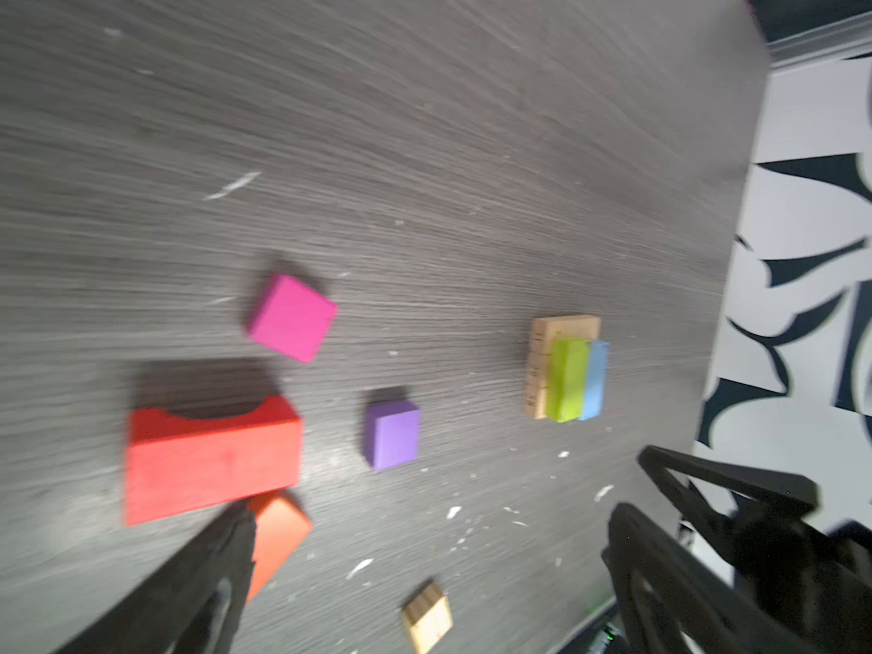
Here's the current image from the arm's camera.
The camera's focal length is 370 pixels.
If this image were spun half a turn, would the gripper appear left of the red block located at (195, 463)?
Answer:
yes
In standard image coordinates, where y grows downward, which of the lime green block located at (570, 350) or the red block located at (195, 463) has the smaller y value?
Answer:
the lime green block
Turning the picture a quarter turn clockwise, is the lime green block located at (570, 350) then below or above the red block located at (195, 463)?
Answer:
below
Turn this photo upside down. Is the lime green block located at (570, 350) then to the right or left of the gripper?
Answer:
left
